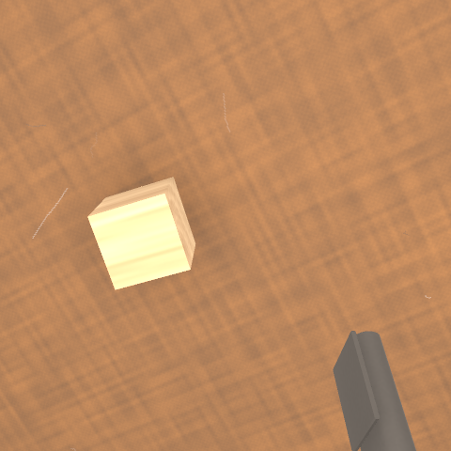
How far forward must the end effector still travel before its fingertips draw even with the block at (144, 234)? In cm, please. 8 centimetres from the fingertips.
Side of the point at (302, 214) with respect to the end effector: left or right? For the point at (302, 214), it's right.
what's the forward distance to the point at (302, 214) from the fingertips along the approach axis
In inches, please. I'd say 4 inches.
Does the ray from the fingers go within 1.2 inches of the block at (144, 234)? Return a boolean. False
